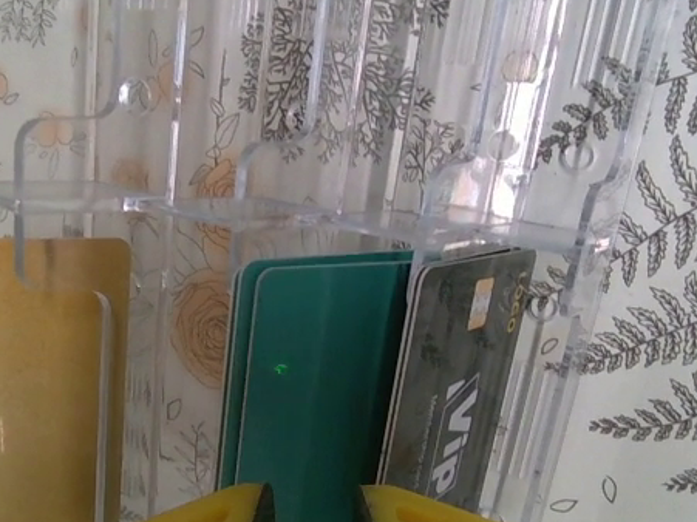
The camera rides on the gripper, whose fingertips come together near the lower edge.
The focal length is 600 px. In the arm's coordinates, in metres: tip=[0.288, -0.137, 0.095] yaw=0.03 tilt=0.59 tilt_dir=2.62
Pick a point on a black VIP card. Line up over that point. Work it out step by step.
Black VIP card: pixel (467, 303)
Going straight down, the gripper lands at: (382, 448)
Error right in the picture ≈ 0.011 m
Error up in the picture ≈ 0.027 m
Picture right, in the arm's axes = (cos(yaw), sin(yaw)) = (cos(0.03), sin(0.03)) = (1.000, 0.030)
Picture up, in the arm's axes = (-sin(yaw), cos(yaw)) = (-0.030, 1.000)
Move = error right * picture right + error up * picture up = 0.011 * (1.000, 0.030) + 0.027 * (-0.030, 1.000) = (0.010, 0.027) m
Goal = tip + move = (0.288, -0.137) + (0.010, 0.027) = (0.298, -0.110) m
Length of the move = sqrt(0.010^2 + 0.027^2) = 0.029 m
Already lined up (within 0.02 m)? 0.029 >= 0.02, so no
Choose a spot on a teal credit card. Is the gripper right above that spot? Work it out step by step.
Teal credit card: pixel (325, 323)
Going straight down, the gripper lands at: (382, 448)
Error right in the picture ≈ -0.006 m
Error up in the picture ≈ 0.026 m
Picture right, in the arm's axes = (cos(yaw), sin(yaw)) = (cos(0.03), sin(0.03)) = (1.000, 0.030)
Picture up, in the arm's axes = (-sin(yaw), cos(yaw)) = (-0.030, 1.000)
Move = error right * picture right + error up * picture up = -0.006 * (1.000, 0.030) + 0.026 * (-0.030, 1.000) = (-0.007, 0.026) m
Goal = tip + move = (0.288, -0.137) + (-0.007, 0.026) = (0.281, -0.111) m
Length of the move = sqrt((-0.007)^2 + 0.026^2) = 0.027 m
Lined up (within 0.02 m)? 0.027 >= 0.02, so no
